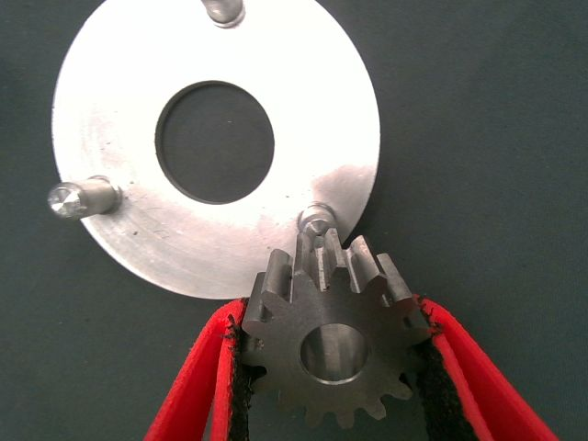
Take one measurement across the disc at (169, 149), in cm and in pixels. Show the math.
Real span ~ 13.5 cm
Edge pixels: (54, 149), (378, 149)
Span in pixels = 378 - 54 = 324 px
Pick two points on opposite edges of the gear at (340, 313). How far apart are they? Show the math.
Real span ~ 4.6 cm
Edge pixels: (308, 423), (363, 237)
Span in pixels = sqrt((363 - 308)**2 + (423 - 237)**2) = 194 px
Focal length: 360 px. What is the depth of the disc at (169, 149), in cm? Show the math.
Depth = focal length * real span / span in pixels = 360 * 13.5 / 324 = 15.0 cm
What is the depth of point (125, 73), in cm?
14.2
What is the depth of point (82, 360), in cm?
17.3
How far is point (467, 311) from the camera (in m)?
0.164
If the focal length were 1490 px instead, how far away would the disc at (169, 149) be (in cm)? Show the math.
Depth = focal length * real span / span in pixels = 1490 * 13.5 / 324 = 62.1 cm
